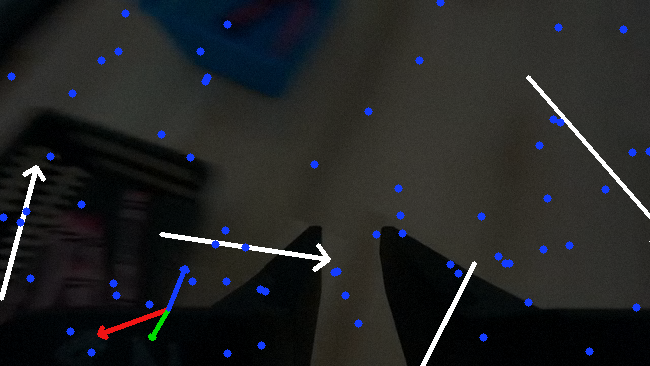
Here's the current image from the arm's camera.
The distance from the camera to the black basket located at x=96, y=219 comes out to 21.1cm.
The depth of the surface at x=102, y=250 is 20.4cm.
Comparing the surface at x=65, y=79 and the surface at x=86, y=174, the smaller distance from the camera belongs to the surface at x=86, y=174.
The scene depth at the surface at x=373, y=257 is 22.1cm.
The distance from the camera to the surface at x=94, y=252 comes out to 20.2cm.
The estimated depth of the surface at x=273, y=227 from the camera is 22.4cm.
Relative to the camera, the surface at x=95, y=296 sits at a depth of 19.2cm.
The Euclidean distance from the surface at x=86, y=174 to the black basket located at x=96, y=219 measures 3.1cm.
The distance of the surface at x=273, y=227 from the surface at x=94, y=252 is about 11.1cm.
